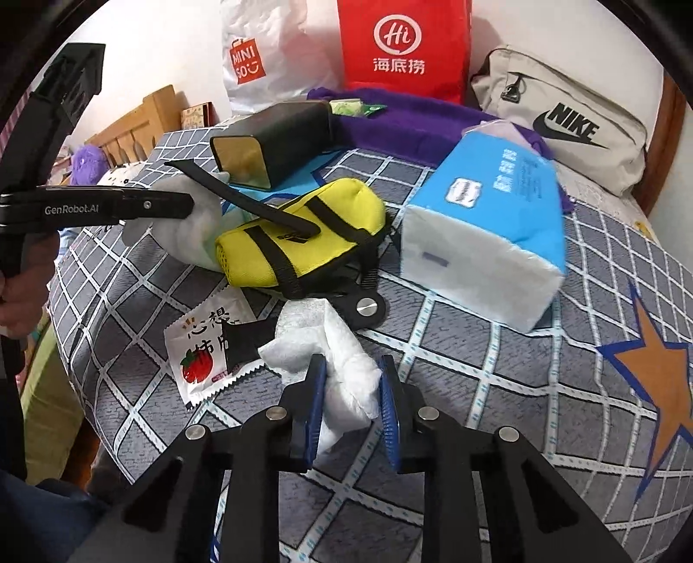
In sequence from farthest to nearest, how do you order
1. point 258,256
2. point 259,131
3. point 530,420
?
point 259,131 → point 258,256 → point 530,420

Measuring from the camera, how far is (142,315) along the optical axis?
15.4 centimetres

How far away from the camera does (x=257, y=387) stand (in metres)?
0.127

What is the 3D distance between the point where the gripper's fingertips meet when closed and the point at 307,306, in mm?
39

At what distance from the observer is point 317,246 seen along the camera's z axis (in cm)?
15.1

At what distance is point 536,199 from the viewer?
4.69 inches

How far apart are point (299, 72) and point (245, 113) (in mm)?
169

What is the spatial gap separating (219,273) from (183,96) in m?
1.000

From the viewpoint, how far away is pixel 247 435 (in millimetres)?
64

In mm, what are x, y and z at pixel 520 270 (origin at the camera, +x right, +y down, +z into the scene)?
(80, -12, 108)

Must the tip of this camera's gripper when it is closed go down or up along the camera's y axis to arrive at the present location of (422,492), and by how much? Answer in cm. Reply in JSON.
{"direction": "down", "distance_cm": 4.7}

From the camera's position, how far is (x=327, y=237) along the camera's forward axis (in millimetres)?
155

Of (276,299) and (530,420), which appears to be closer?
(530,420)

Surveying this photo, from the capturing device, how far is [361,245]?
0.484 ft

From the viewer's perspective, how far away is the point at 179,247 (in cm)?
15.7

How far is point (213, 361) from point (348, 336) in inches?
3.11

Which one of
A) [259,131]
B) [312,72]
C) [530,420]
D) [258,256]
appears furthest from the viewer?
[312,72]

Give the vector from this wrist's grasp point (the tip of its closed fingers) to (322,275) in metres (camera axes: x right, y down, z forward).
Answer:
(-0.017, -0.047, 0.015)

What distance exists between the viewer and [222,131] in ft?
0.698

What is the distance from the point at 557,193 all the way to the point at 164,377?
0.278m

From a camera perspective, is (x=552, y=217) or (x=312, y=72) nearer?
(x=552, y=217)

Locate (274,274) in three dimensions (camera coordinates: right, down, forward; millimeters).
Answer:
(-40, -11, 136)

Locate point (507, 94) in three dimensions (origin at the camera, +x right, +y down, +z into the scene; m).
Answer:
(0.251, -0.323, 0.284)

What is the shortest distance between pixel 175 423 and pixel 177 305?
8.2 cm

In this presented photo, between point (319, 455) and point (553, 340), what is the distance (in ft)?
0.465

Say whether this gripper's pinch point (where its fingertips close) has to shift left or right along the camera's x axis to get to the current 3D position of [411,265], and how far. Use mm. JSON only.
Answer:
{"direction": "right", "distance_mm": 33}

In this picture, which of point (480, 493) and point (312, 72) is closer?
point (480, 493)
